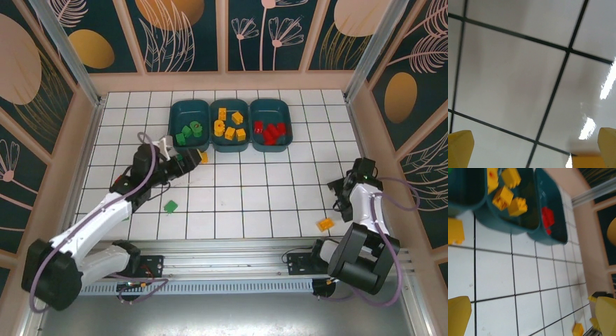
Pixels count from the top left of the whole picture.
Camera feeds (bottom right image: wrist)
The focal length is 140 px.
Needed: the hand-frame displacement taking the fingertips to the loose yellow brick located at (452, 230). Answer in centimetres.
13.6 cm to the left, 0.3 cm up and 15.5 cm forward

